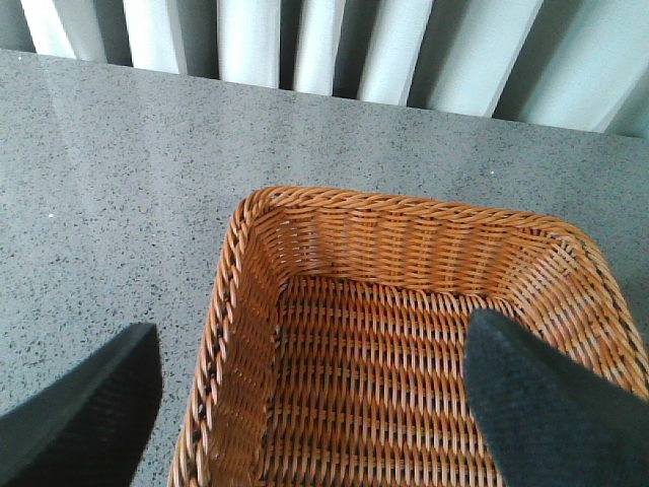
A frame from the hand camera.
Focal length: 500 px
Prompt: Please report the distance between the lens and the spot at (492,48).
Response: Around 18.4 inches.

Prompt: Say which is more distant from the camera: the spot at (159,273) or the spot at (99,157).
Response: The spot at (99,157).

Prompt: how far away is the spot at (339,267) from the spot at (624,97)
Response: Around 13.9 inches.

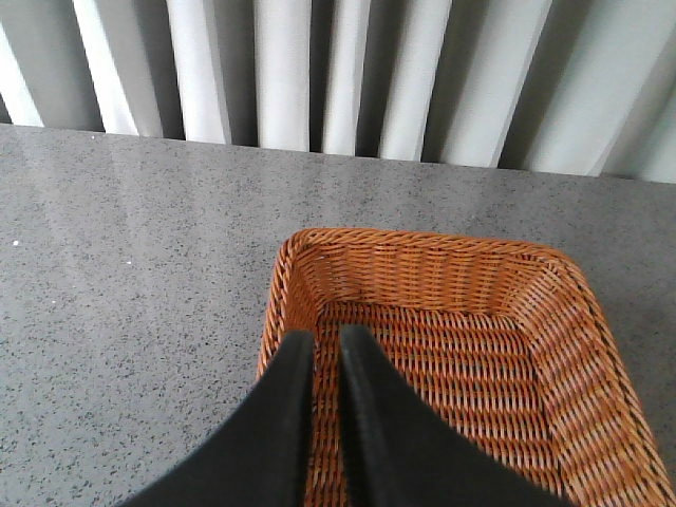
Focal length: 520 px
Prompt: Please report the distance between the lens and the spot at (95,167).
Response: Around 22.3 inches.

Prompt: Say which is more distant from the camera: the spot at (261,262) or the spot at (330,157).
Response: The spot at (330,157).

Prompt: how far away is the spot at (330,157) from the spot at (95,167)
Response: Around 10.1 inches.

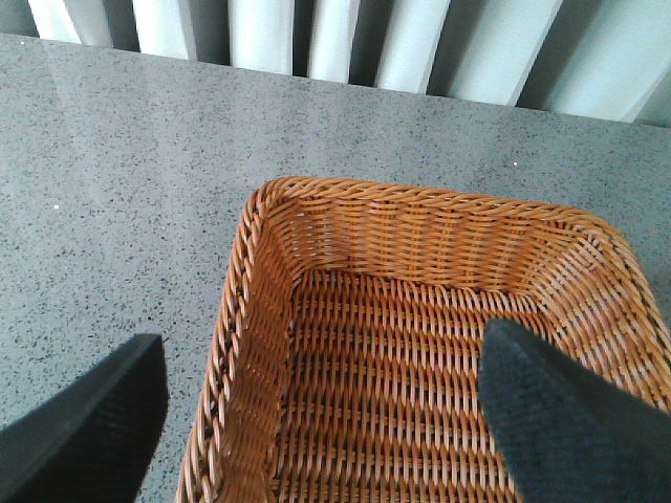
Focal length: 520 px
Prompt: Please report the distance between the lens and the spot at (373,165).
Response: Around 17.4 inches.

Prompt: Say which is more distant from the camera: the spot at (320,418) or the spot at (401,181).
Response: The spot at (401,181).

Prompt: how far away is the spot at (320,418) from the spot at (499,283)
Response: Around 6.1 inches.

